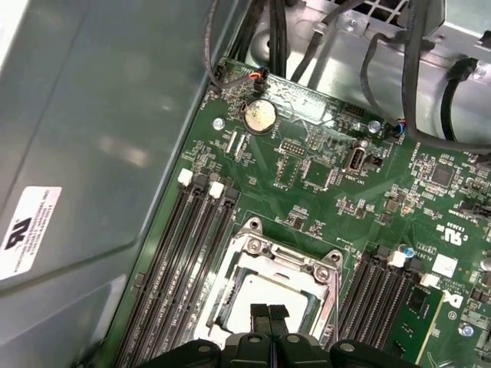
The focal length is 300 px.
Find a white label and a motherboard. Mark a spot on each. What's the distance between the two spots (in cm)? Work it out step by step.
White label: at (446, 264), depth ≈ 19.1 cm
Motherboard: at (302, 203), depth ≈ 19.7 cm
Difference in the image plane ≈ 9.9 cm
Depth difference = 19.7 − 19.1 = 0.6 cm
Distance = √(difference in the image plane² + depth difference²) = √(9.9² + 0.6²) = 9.9 cm
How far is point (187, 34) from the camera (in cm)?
14.8
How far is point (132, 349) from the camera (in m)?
0.197
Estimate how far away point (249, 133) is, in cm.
20.0
